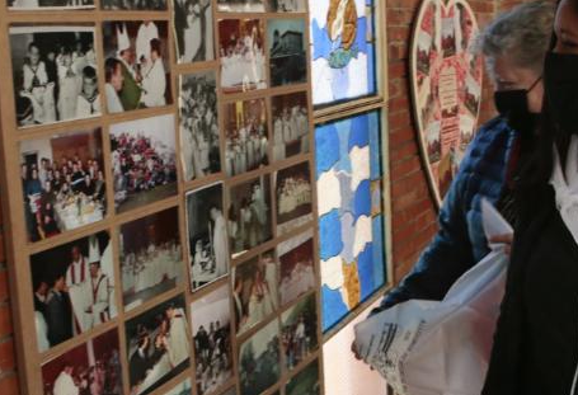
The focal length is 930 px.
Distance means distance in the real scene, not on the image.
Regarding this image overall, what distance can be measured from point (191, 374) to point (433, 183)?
215 cm

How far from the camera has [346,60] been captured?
3.29 m

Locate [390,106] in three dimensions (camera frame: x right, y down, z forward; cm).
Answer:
(39, -35, 361)

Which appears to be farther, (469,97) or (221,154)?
(469,97)

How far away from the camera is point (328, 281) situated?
3207 millimetres

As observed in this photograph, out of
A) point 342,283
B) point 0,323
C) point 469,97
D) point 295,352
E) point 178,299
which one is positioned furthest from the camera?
point 469,97

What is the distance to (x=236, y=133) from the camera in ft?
7.45

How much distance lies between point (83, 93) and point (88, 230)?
0.26 meters

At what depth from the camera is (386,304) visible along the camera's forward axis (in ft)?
7.47

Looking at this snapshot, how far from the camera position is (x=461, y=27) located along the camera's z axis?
175 inches

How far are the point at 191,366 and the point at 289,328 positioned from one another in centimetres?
55

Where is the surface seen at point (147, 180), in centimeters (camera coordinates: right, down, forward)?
(-29, -3, 191)

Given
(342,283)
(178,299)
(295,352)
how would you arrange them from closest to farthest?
(178,299) → (295,352) → (342,283)

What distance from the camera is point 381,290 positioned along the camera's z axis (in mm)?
3643

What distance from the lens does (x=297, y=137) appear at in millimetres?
2599

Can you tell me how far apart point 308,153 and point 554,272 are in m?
1.12

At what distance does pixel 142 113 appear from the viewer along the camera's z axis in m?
1.87

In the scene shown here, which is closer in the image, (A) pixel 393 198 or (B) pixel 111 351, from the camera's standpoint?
(B) pixel 111 351

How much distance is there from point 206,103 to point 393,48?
5.48 ft

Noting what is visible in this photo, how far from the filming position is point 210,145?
7.04 feet

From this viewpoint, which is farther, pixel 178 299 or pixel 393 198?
pixel 393 198

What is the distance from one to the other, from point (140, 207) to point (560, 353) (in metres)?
0.86

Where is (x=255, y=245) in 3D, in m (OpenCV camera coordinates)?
(-0.09, 0.12, 2.39)
